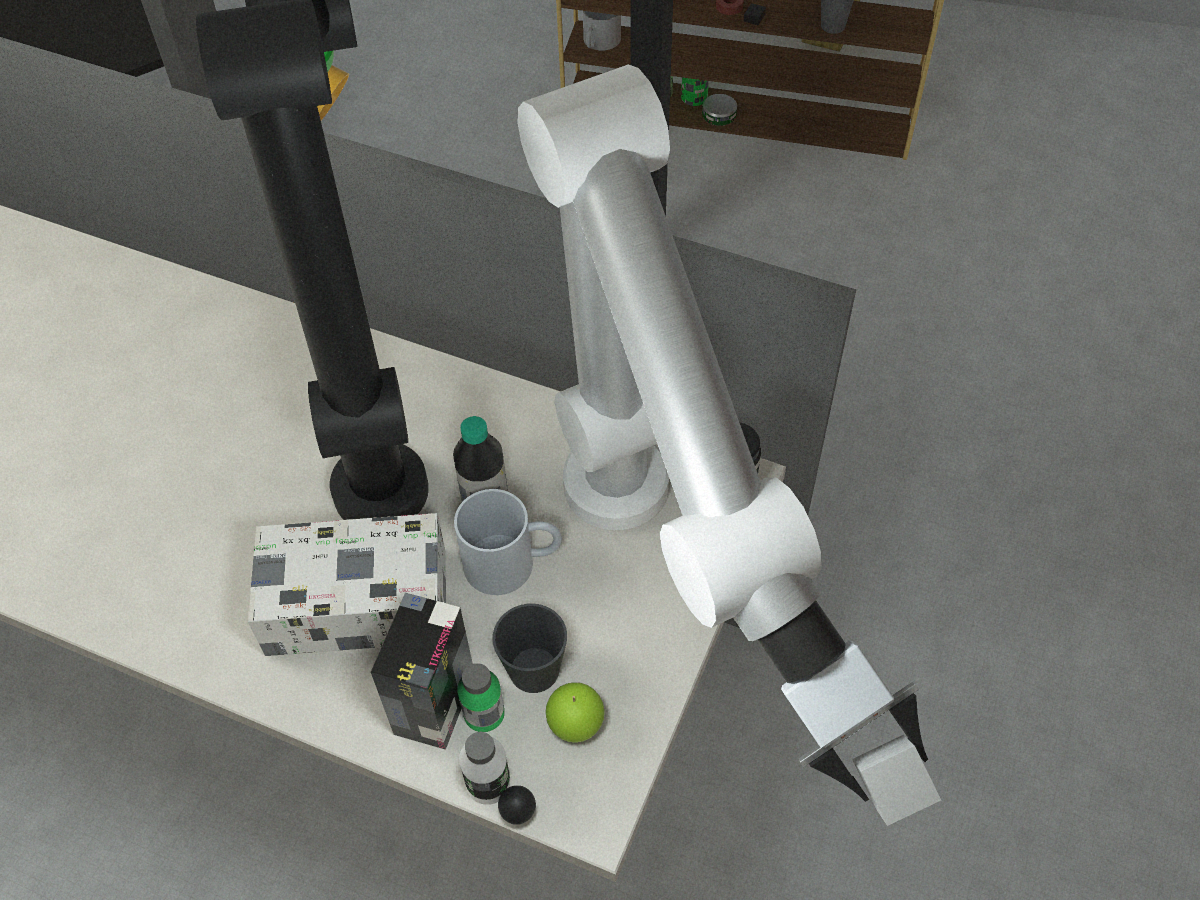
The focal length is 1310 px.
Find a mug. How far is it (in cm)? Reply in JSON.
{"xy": [495, 529], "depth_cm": 157.4}
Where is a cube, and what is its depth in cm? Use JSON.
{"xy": [896, 779], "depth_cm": 112.6}
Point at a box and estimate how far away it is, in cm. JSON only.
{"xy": [422, 670], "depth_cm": 131.2}
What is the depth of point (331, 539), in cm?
149.0
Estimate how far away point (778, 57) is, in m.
3.13
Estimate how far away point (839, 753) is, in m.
2.30
